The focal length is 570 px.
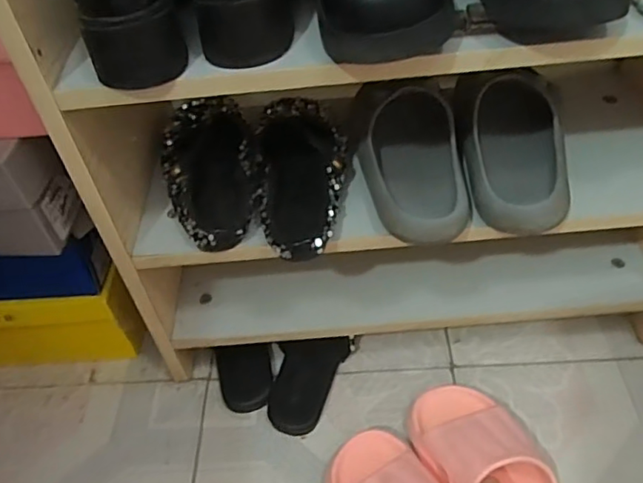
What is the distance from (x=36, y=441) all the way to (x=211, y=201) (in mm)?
382

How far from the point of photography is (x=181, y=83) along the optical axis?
0.42m

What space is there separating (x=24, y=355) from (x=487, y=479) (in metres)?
0.61

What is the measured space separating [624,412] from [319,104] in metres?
0.50

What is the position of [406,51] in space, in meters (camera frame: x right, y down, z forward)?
(0.057, -0.127, 0.384)

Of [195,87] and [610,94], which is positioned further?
[610,94]

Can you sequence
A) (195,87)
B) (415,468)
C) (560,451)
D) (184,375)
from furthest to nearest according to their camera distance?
(184,375) > (560,451) > (415,468) > (195,87)

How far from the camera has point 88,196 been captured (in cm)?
48.7

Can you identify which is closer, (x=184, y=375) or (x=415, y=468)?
(x=415, y=468)

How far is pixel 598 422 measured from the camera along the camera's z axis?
0.65 metres

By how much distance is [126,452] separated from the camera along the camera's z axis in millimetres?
667

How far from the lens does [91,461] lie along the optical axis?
66.1cm

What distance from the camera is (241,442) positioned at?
0.66 metres

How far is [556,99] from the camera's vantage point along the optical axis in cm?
60.1

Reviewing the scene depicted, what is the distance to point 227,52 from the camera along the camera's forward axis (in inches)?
16.56

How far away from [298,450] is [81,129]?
1.335 feet

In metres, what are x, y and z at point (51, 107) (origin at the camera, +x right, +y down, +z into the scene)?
(-0.200, -0.099, 0.423)

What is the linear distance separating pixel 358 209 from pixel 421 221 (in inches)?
3.17

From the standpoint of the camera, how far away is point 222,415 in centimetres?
69.0

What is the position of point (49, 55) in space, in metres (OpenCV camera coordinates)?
(-0.198, -0.135, 0.417)

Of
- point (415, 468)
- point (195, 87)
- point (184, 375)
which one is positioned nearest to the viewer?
point (195, 87)

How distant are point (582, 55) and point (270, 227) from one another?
0.947ft
